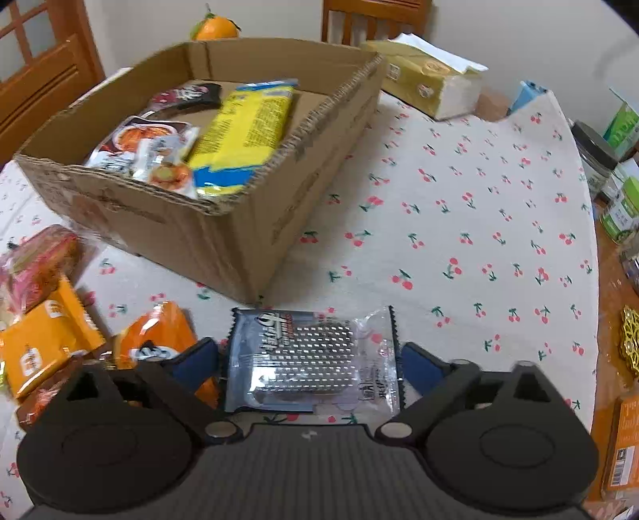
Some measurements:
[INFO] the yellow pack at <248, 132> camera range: 0.203 meters
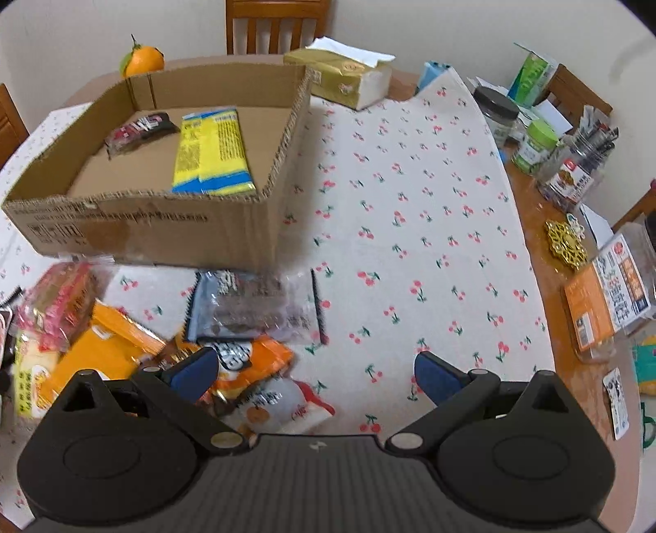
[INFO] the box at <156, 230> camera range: 0.180 meters
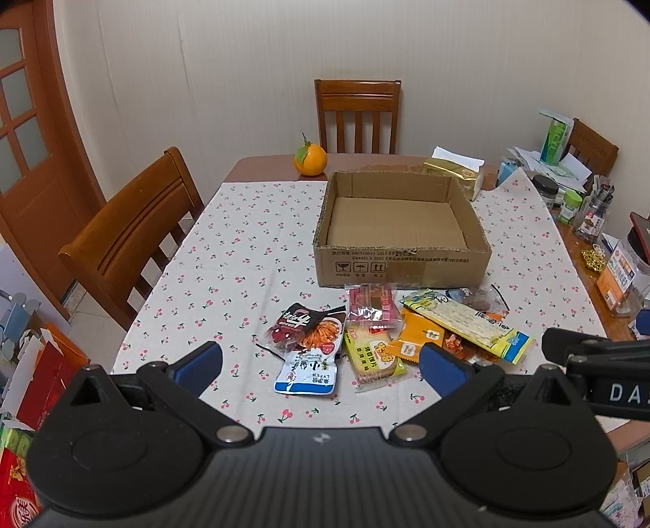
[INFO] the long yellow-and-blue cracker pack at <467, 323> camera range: 0.342 meters
